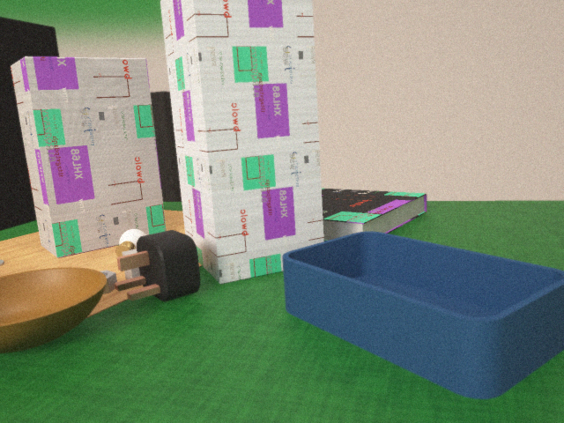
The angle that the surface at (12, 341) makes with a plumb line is 39 deg.
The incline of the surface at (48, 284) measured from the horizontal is 57 deg.
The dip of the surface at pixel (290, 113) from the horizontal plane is 90 deg.
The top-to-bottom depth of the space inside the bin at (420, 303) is 1.1 in.
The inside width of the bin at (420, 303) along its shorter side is 2.7 in.
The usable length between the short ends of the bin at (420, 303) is 4.8 in.
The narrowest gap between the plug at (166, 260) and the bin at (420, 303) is 2.3 in.
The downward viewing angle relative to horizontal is 12 deg.
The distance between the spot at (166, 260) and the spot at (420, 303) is 6.0 in.
